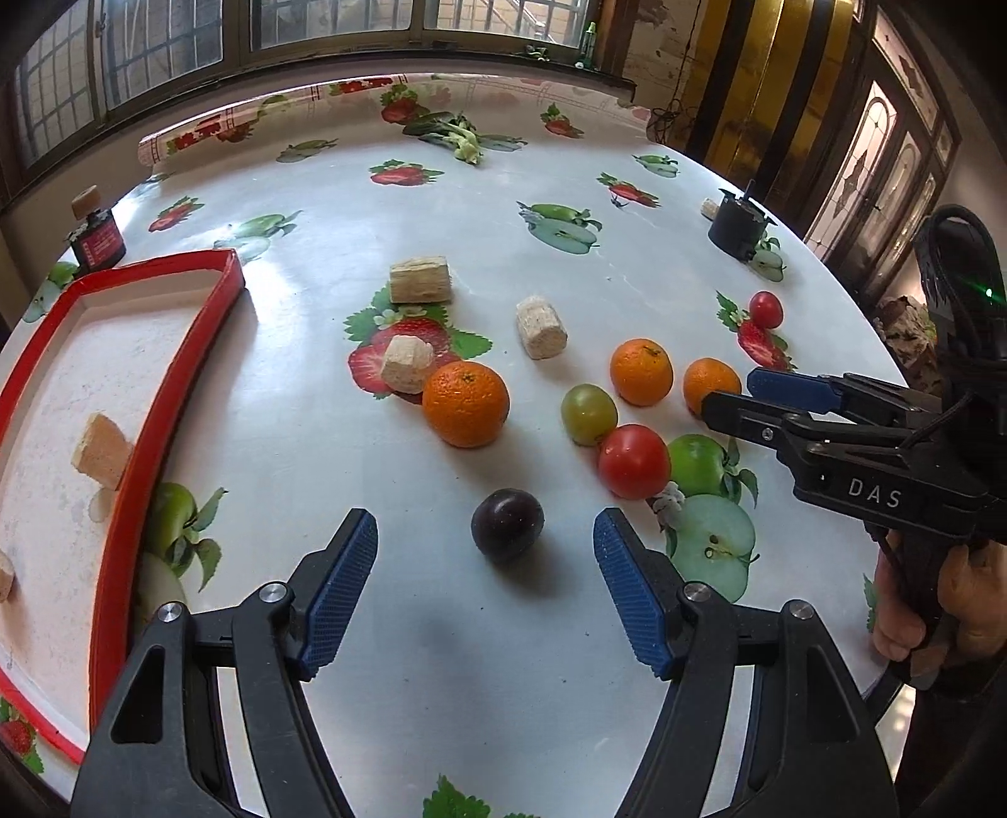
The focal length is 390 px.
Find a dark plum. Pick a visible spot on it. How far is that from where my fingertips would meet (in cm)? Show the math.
Where the fingertips would meet: pixel (483, 513), depth ≈ 13.1 cm
Dark plum: pixel (507, 524), depth ≈ 12.9 cm
Forward = object depth − fingertip depth = 12.9 − 13.1 = -0.2 cm
Right of the fingertips ≈ 0.8 cm
Down from the fingertips ≈ 0.3 cm
Total distance = √(forward² + right² + down²) = √((-0.2)² + 0.8² + 0.3²) = 0.9 cm
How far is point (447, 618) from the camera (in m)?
0.127
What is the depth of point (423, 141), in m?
0.418
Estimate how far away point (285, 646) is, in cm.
6.0
